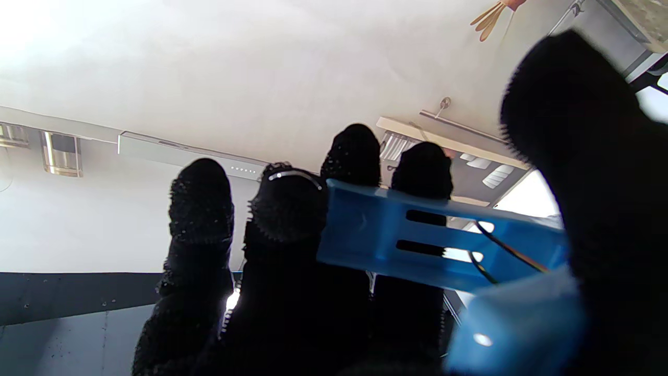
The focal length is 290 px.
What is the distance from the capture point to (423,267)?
93mm

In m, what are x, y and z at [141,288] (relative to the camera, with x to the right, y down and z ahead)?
(-1.346, 0.750, 2.091)

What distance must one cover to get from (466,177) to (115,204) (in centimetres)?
109.7

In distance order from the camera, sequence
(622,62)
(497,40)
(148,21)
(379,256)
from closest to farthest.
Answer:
(379,256), (148,21), (497,40), (622,62)

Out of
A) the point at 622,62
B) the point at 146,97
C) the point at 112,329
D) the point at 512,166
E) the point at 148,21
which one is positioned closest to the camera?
the point at 148,21

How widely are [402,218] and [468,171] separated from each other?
3.449ft

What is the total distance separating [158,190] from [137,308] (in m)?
1.75

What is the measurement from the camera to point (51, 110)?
53.8 centimetres

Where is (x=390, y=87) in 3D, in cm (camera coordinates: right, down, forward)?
(15.6, -23.6, 67.9)

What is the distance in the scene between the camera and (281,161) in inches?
29.06

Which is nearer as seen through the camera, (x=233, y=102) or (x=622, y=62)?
(x=233, y=102)

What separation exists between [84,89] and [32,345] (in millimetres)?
2001

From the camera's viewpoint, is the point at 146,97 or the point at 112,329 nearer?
the point at 146,97

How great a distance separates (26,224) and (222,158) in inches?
19.98

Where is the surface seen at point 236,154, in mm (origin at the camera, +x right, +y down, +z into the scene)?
(-214, -79, 696)

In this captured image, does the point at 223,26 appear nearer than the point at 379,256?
No

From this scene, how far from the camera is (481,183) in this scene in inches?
42.82

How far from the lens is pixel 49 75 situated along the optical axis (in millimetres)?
501

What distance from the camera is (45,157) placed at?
59.2 cm

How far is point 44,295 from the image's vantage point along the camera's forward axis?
1.85 m

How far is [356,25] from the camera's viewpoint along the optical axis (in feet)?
1.87

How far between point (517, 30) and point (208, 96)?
2.366 feet

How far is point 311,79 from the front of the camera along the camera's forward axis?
2.039 feet
